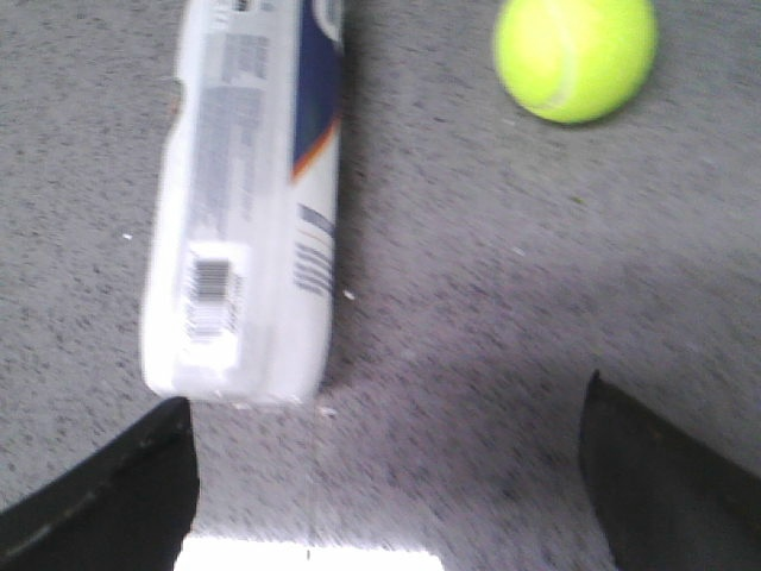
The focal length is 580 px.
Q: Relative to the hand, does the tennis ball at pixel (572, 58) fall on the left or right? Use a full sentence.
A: For alignment with the tennis ball at pixel (572, 58), the direction of travel is right.
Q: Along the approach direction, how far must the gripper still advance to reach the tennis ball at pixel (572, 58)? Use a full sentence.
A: Depth-wise, along the approach, the tennis ball at pixel (572, 58) lies in front of the fingers by 0.16 metres.
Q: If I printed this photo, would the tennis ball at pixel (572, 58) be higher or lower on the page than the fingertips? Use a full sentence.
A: The tennis ball at pixel (572, 58) is higher in the photo.
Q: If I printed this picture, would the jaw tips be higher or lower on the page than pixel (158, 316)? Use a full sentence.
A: In the picture, the jaw tips appear lower than pixel (158, 316).
